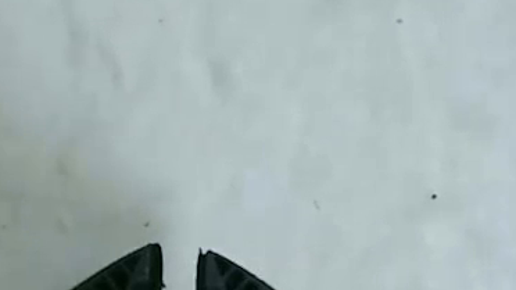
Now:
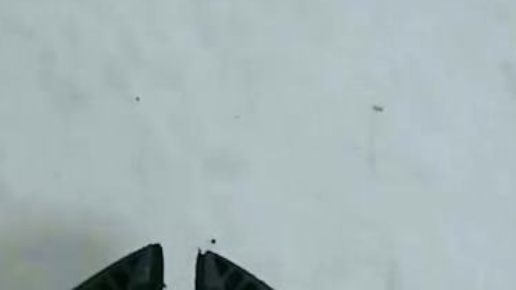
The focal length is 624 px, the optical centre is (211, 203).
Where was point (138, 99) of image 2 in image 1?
[398, 19]
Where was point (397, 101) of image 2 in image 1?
out of view
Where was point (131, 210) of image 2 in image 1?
[357, 139]
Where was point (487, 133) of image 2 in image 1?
out of view
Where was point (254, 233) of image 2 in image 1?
[478, 198]
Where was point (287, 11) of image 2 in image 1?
out of view
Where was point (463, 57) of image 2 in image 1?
out of view
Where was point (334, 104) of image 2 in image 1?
out of view
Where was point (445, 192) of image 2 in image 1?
out of view
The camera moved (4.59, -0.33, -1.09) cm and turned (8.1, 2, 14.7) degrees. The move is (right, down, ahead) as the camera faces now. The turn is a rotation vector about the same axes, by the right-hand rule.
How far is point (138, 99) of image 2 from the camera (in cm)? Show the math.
In image 1: (398, 19)
Lens distortion: small
With the camera's turn undone = (398, 19) rotated by (-8.1, -2, -14.7) degrees = (329, 75)
Shift in x = 329 - 138 = 191 px
Pixels from centre = 329 - 211 = 118 px
Depth = (focal length * move right - pixels from centre * move ahead) / shift = (624 * 4.59 - 118 * (-1.09)) / 191 = (2864.16 - (-128.62)) / 191 = 2992.78 / 191 = 15.7 cm
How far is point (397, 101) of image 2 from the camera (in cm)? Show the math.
In image 1: out of view, so can't triangulate
Depth by eye: about 16.1 cm
